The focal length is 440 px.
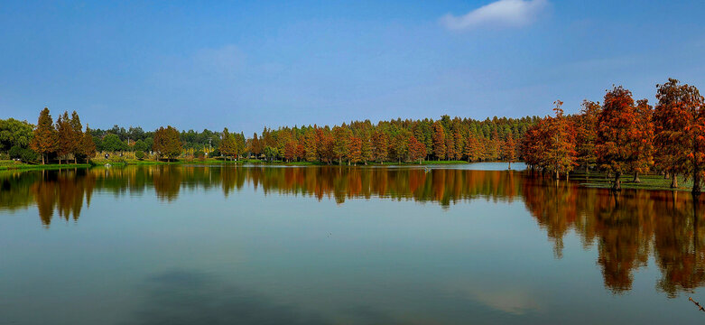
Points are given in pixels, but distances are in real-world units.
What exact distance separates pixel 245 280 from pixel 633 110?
4373 centimetres

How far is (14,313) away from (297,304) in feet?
21.8

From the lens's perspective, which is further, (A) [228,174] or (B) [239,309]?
(A) [228,174]

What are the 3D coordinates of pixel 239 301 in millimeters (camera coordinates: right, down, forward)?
(-2890, 3548, 11211)

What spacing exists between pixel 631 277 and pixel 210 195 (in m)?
32.8

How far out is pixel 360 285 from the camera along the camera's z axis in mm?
12516

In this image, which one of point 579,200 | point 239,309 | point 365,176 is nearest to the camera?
point 239,309

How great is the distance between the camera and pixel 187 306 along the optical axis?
35.6ft

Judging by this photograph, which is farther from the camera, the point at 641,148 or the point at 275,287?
the point at 641,148

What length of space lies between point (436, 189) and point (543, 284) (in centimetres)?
3273

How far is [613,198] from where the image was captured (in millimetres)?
34781

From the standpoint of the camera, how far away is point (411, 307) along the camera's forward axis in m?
10.8

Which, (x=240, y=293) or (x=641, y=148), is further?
(x=641, y=148)

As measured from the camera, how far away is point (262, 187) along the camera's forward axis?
156 feet

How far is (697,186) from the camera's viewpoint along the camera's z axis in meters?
35.9

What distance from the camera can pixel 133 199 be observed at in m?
34.8

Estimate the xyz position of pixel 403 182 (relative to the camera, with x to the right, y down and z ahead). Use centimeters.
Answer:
(631, 254, 5466)

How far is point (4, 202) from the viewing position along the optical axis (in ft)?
102

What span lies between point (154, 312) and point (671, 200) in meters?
36.0

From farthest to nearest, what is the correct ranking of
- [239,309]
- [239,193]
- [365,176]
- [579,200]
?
[365,176]
[239,193]
[579,200]
[239,309]

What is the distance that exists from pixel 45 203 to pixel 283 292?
2721 cm

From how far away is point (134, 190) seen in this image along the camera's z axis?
4288cm

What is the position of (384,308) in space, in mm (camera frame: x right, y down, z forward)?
(800, 3590, 10781)
